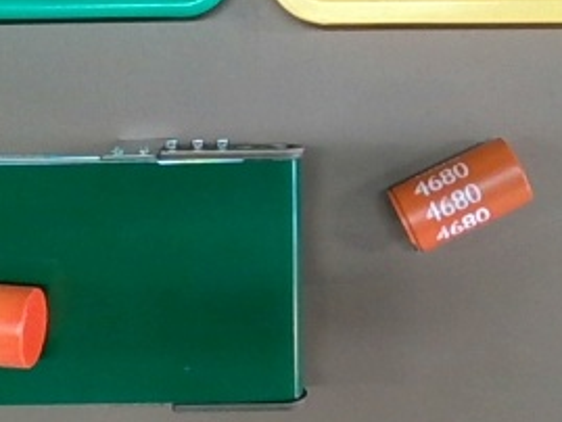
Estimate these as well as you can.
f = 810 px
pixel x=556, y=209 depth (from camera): 536 millimetres.
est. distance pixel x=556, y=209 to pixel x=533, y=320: 79 millimetres.
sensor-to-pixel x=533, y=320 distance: 555 millimetres.
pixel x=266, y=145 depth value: 480 millimetres.
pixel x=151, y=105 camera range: 522 millimetres.
